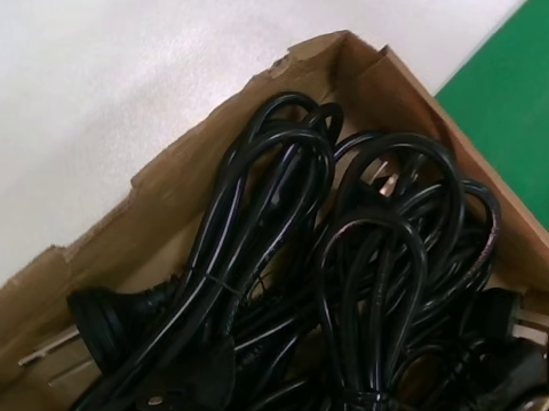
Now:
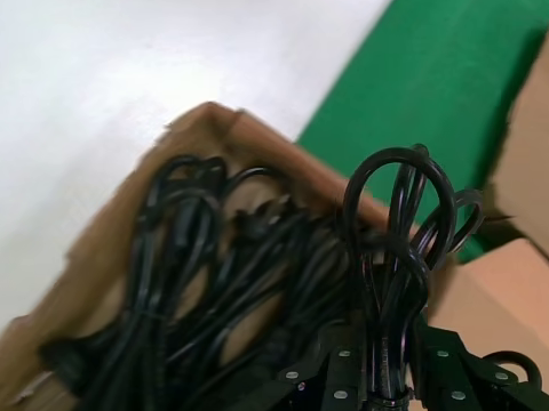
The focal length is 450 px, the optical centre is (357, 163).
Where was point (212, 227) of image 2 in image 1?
[316, 190]
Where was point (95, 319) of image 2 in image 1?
[143, 274]
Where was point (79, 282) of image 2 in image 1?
[138, 220]
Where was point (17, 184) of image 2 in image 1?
[88, 82]
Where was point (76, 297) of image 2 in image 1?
[129, 239]
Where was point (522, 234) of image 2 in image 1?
out of view
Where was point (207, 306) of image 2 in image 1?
[288, 291]
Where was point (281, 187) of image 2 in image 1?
[397, 163]
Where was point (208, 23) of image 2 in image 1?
out of view
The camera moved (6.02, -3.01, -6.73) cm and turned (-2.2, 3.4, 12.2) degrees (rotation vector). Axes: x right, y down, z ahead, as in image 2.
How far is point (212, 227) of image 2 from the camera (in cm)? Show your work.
Same point in image 1: (316, 190)
Lens distortion: small
Without the rotation = (316, 190) rotated by (2.2, -3.4, -12.2) degrees = (294, 184)
Disparity in x = 294 - 212 = 82 px
Pixels from centre = 294 - 357 = -63 px
Depth = (focal length × move right - pixels from centre × move ahead) / disparity = (450 × 6.02 - (-63) × (-6.73)) / 82 = (2709 - 423.99) / 82 = 2285.01 / 82 = 27.9 cm
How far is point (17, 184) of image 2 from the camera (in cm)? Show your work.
Same point in image 1: (88, 82)
Lens distortion: small
Without the rotation = (88, 82) rotated by (2.2, -3.4, -12.2) degrees = (35, 125)
Disparity in y = 125 - 184 = -59 px
Pixels from centre = 125 - 163 = -38 px
Depth = (focal length × move down - pixels from centre × move ahead) / disparity = (450 × (-3.01) - (-38) × (-6.73)) / (-59) = (-1354.5 - 255.74) / (-59) = -1610.24 / (-59) = 27.3 cm
